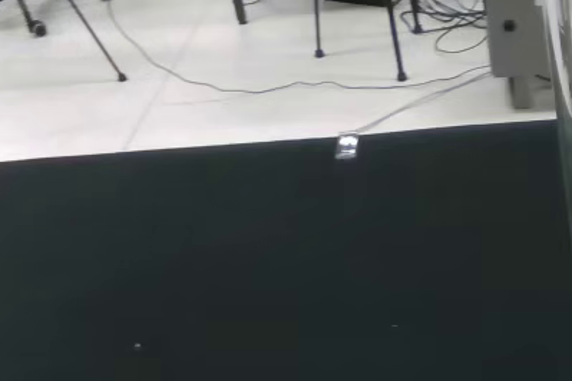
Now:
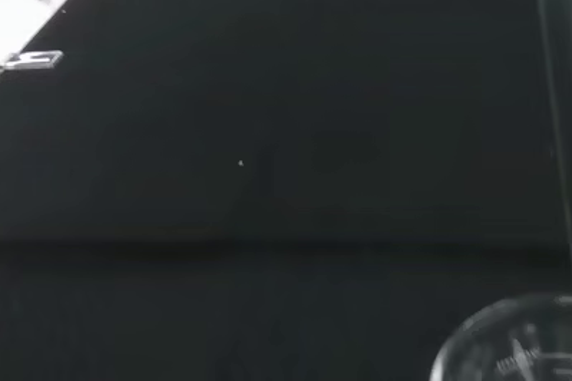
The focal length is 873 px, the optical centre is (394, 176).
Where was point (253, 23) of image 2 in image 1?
[142, 219]
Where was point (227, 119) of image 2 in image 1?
[123, 307]
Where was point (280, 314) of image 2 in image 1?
out of view
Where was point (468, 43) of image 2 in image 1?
[326, 235]
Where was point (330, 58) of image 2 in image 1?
[211, 249]
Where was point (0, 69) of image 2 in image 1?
out of view
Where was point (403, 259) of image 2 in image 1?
out of view
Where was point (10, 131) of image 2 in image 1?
out of view
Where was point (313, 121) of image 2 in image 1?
[198, 306]
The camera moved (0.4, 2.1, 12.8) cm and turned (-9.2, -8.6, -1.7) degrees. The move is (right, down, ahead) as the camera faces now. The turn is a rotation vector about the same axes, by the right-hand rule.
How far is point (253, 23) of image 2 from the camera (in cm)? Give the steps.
In image 1: (142, 219)
Lens distortion: small
With the camera's turn undone = (142, 219) rotated by (9.2, 8.6, 1.7) degrees = (279, 74)
Parallax in y = 74 − 23 = 51 px
Pixels from centre = 74 − 176 = -102 px
Depth = (focal length × move down − pixels from centre × move ahead) / parallax = (873 × 2.1 − (-102) × 12.8) / 51 = (1833.3 − (-1305.6)) / 51 = 3138.9 / 51 = 61.5 cm
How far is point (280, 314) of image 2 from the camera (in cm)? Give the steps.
In image 1: out of view, so can't triangulate
Estimated depth ≈ 40.9 cm
